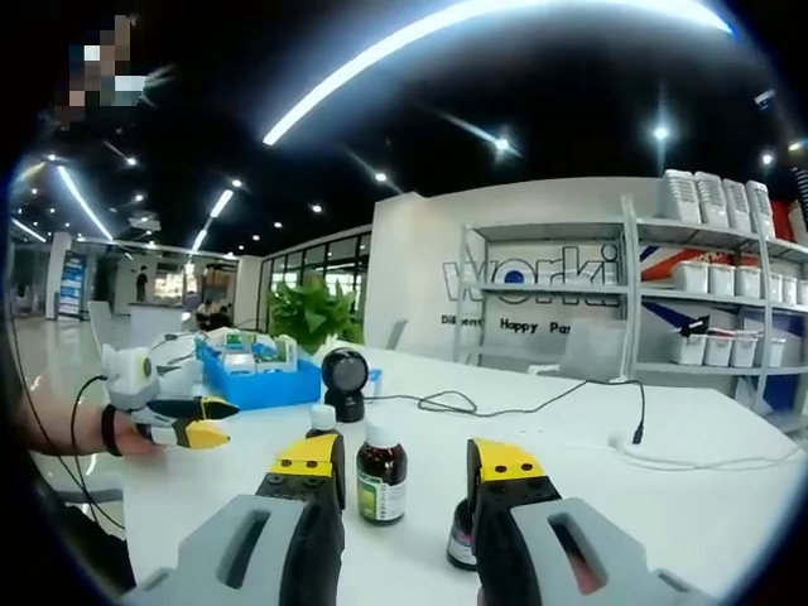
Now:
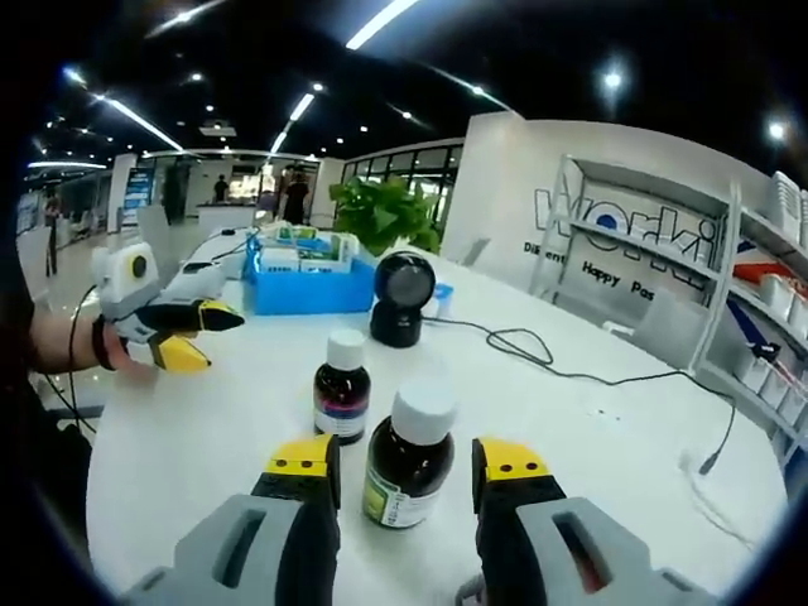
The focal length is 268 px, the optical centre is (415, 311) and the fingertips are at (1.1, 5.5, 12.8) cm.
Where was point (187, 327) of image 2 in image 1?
[193, 418]
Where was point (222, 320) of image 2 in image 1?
[221, 410]
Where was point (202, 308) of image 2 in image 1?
[204, 402]
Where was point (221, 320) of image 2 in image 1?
[220, 410]
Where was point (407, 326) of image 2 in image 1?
[353, 405]
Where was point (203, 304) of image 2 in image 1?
[204, 399]
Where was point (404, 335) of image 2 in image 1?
[352, 412]
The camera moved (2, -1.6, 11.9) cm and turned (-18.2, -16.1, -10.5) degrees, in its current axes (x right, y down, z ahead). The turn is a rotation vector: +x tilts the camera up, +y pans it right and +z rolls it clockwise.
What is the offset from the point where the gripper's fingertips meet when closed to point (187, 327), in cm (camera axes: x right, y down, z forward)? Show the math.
Same point in image 1: (193, 418)
Lens distortion: too large to triangulate
Depth by eye ≈ 20.5 cm
Right of the camera ≈ -24.0 cm
Down from the camera ≈ 1.7 cm
Offset = (right, down, depth) − fingertips = (-24.0, 1.7, 20.5) − (1.1, 5.5, 12.8) = (-25.1, -3.8, 7.7) cm
Between the fingers? no
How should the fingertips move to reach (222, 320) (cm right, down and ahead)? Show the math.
Same point in image 1: (221, 410)
Lens distortion: too large to triangulate
Depth by eye ≈ 21.4 cm
Right of the camera ≈ -19.0 cm
Down from the camera ≈ 0.8 cm
Offset = (right, down, depth) − fingertips = (-19.0, 0.8, 21.4) − (1.1, 5.5, 12.8) = (-20.1, -4.7, 8.6) cm
Between the fingers? no
